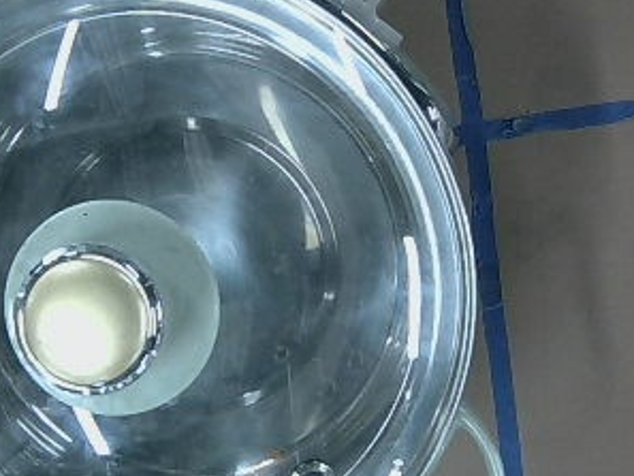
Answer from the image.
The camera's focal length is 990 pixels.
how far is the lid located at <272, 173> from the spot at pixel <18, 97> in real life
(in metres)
It's about 0.097 meters.
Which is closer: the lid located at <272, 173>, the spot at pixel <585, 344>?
It's the lid located at <272, 173>.
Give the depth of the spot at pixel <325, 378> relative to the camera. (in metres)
I'd say 0.361 meters.
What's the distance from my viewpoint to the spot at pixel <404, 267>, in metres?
That's 0.349 meters.
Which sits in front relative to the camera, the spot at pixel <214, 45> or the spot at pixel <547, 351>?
The spot at pixel <214, 45> sits closer.
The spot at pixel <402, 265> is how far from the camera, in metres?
That's 0.350 meters.
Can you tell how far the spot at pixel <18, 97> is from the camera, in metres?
It's about 0.363 meters away.
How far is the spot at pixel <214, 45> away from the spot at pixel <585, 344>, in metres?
Roughly 0.237 meters in a straight line.
